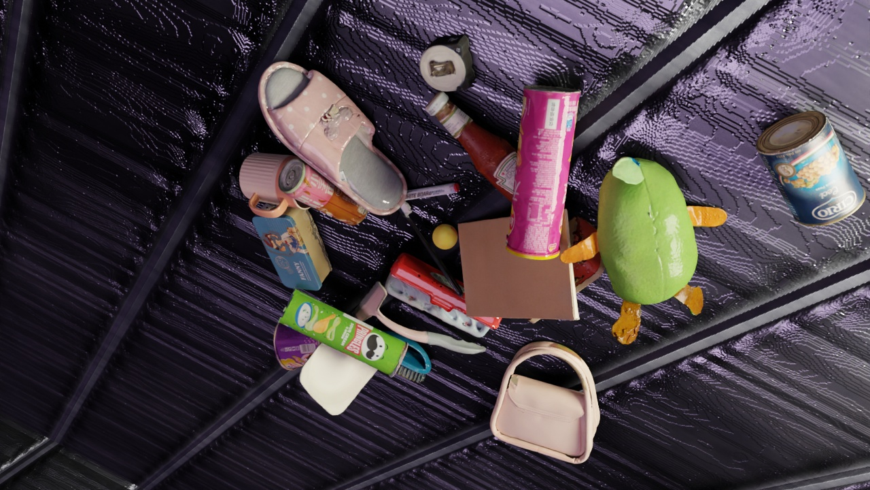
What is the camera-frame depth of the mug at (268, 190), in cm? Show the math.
Edges: (242, 163), (303, 163)
True span across the line of sight ≈ 9.7 cm
Apparent span = 303 - 242 = 61 px
Focal length ≈ 620 px
Distance from the camera = focal length · true span / apparent span = 620 · 9.7 / 61 = 98.6 cm
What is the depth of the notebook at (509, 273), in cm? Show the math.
Edges: (461, 270), (573, 270)
True span across the line of sight ≈ 16.3 cm
Apparent span = 573 - 461 = 112 px
Distance from the camera = focal length · true span / apparent span = 620 · 16.3 / 112 = 90.2 cm
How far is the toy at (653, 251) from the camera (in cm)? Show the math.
Edges: (701, 206), (623, 344)
True span across the line of sight ≈ 20.7 cm
Apparent span = √((701 - 623)² + (344 - 206)²) = 159 px
Distance from the camera = focal length · true span / apparent span = 620 · 20.7 / 159 = 80.7 cm
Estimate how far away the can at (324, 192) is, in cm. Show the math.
Edges: (282, 167), (357, 224)
True span across the line of sight ≈ 14.6 cm
Apparent span = √((357 - 282)² + (224 - 167)²) = 94 px
Distance from the camera = focal length · true span / apparent span = 620 · 14.6 / 94 = 96.3 cm
